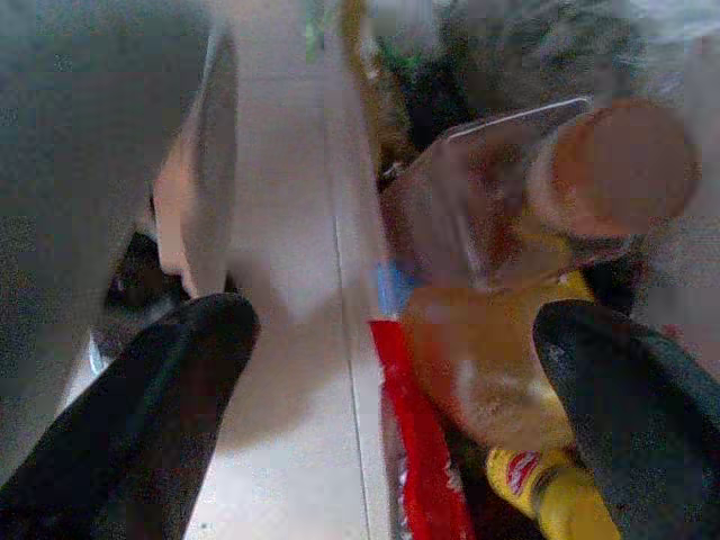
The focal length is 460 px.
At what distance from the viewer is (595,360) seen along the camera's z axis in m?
0.080

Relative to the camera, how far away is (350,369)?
0.451 meters

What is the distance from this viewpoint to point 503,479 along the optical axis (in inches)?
8.03

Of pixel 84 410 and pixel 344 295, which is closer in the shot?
pixel 84 410

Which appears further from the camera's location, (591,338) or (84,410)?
(591,338)

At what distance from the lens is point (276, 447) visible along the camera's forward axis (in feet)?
1.430

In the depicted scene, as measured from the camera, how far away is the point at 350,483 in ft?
1.452

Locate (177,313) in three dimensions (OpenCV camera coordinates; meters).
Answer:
(-0.033, 0.009, 0.081)

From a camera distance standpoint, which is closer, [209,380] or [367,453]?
[209,380]

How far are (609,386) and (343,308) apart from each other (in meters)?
0.382

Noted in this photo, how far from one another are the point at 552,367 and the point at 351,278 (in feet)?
1.191

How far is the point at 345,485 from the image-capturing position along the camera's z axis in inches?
17.40

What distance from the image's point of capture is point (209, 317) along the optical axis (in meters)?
0.080

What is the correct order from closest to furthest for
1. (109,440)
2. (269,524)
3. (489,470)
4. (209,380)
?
1. (109,440)
2. (209,380)
3. (489,470)
4. (269,524)

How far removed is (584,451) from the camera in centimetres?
8.4

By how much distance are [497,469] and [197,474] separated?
0.561 ft

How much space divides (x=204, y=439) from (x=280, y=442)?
392 millimetres

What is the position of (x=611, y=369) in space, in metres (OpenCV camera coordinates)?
(0.043, 0.018, 0.076)

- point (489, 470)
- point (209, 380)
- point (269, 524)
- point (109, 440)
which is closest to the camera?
point (109, 440)

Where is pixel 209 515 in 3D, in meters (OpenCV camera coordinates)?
(-0.141, 0.238, 0.427)

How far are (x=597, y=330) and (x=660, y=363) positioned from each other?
0.014 m

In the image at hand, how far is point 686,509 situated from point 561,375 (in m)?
0.033

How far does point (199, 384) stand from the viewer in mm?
73
